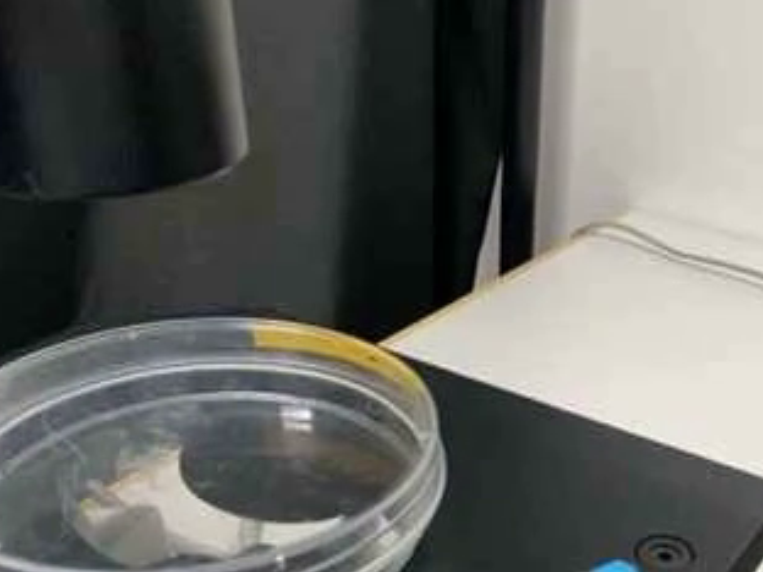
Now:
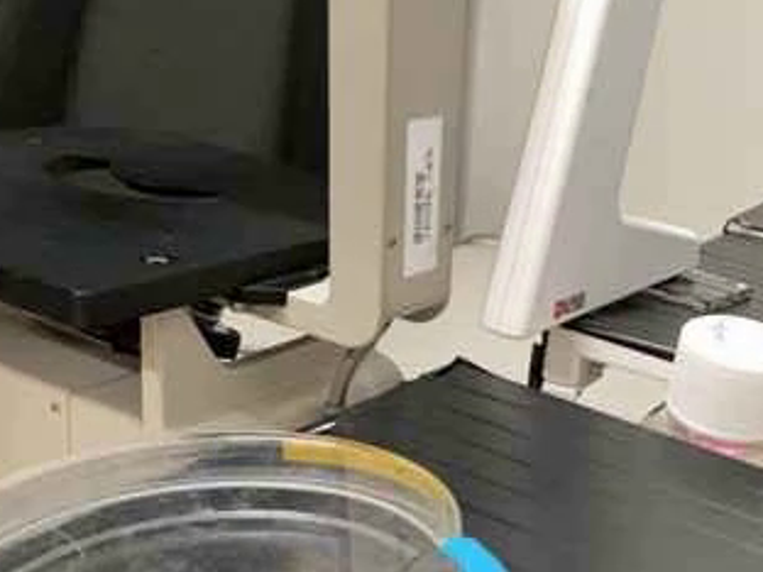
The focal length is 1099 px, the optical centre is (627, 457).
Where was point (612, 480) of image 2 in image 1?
out of view
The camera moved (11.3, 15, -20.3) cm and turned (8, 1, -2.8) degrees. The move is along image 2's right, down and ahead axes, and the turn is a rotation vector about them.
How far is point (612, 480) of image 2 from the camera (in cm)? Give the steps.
Same point in image 1: out of view, so can't triangulate
Depth by eye ≈ 29.7 cm
